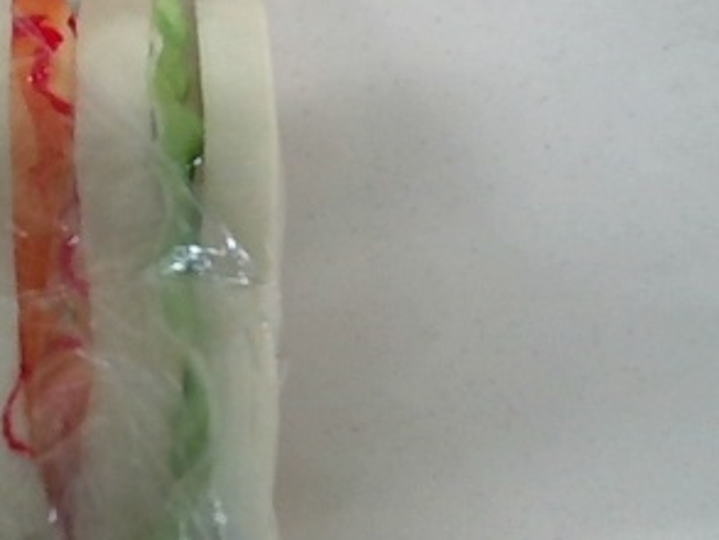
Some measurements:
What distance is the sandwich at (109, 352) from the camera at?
11.1 cm

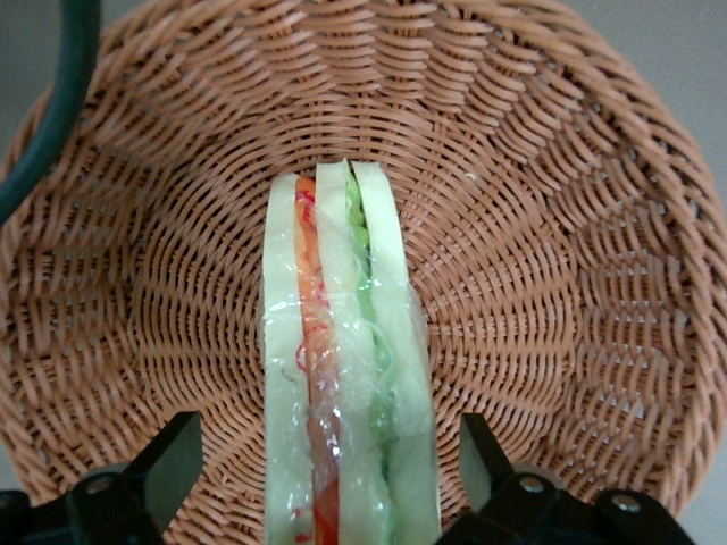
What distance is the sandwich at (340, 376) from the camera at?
12.9 cm

